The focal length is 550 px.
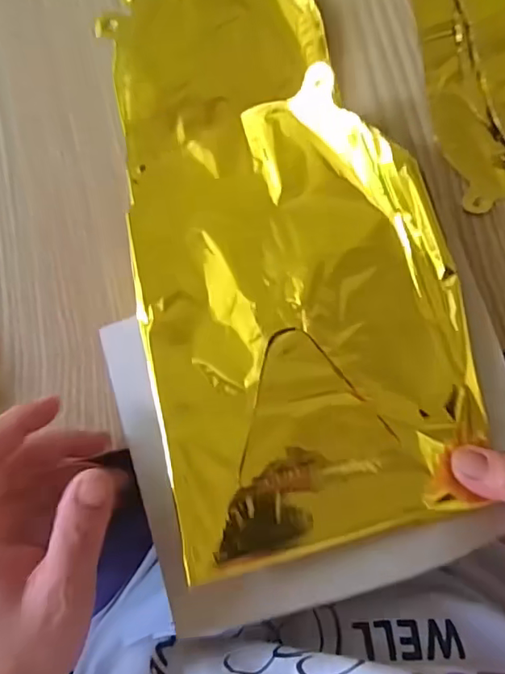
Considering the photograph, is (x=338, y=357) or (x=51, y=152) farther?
(x=51, y=152)

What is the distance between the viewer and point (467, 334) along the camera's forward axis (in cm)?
26.1

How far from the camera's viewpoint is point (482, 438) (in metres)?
0.259

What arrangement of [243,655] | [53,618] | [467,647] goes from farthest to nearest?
[467,647] → [243,655] → [53,618]

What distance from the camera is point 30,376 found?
0.299m

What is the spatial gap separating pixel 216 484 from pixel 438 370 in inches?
4.56

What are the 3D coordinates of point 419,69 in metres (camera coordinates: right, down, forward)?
(0.091, -0.147, 0.312)

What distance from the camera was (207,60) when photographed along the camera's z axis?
0.319 metres

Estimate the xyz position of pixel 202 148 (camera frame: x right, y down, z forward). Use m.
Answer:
(-0.029, -0.105, 0.312)

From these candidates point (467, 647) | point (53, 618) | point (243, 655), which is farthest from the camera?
point (467, 647)

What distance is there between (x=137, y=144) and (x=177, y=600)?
245 millimetres

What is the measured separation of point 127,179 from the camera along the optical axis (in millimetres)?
310

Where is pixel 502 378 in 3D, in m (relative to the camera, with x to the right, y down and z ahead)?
(0.120, 0.021, 0.265)

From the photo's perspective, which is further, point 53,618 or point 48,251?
point 48,251

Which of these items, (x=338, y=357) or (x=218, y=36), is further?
(x=218, y=36)

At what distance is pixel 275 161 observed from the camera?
30.0 cm

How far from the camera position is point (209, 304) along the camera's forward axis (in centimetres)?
27.7

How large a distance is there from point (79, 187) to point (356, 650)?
0.299m

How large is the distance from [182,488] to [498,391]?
0.514 ft

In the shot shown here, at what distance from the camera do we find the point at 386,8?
318mm

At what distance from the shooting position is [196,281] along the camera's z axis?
0.282 m

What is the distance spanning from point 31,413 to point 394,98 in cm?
25.4
